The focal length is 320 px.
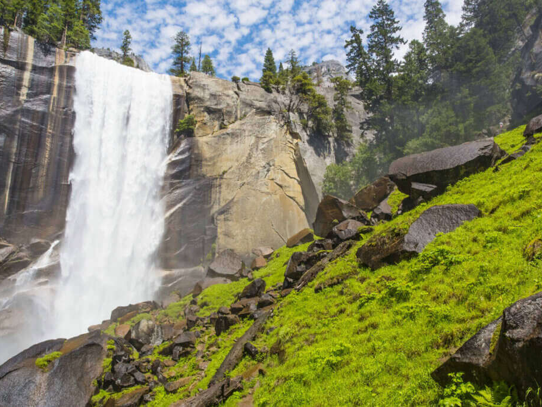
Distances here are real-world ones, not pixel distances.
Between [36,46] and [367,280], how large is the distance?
38.6 meters

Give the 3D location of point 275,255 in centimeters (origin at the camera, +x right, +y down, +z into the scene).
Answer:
(35, 423, 2585)

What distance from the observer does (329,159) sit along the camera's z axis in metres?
42.2

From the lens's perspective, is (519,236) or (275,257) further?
(275,257)

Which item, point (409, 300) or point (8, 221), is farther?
point (8, 221)

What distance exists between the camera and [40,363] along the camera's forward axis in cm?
1226

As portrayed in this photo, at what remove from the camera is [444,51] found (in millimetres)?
36554

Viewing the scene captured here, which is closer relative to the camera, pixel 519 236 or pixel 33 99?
pixel 519 236

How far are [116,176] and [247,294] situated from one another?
23452 millimetres

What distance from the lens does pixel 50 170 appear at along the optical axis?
99.3ft

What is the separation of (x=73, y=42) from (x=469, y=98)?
47.5 metres

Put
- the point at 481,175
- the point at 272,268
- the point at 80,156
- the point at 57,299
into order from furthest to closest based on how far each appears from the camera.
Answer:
the point at 80,156
the point at 57,299
the point at 272,268
the point at 481,175

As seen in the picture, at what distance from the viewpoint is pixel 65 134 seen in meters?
31.3

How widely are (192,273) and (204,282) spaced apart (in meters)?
7.04

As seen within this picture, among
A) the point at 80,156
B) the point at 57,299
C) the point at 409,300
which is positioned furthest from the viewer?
the point at 80,156

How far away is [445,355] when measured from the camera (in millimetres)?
5095

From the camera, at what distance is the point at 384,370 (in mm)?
5342

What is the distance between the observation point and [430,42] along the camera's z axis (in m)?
40.3

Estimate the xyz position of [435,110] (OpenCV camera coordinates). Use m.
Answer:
(16.88, -9.55, 32.54)

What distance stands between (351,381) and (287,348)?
2.84 meters

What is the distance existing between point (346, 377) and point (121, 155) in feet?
110

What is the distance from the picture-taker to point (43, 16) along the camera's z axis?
35597mm

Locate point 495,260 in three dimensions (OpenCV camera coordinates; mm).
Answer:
(5019, 1262, 7089)
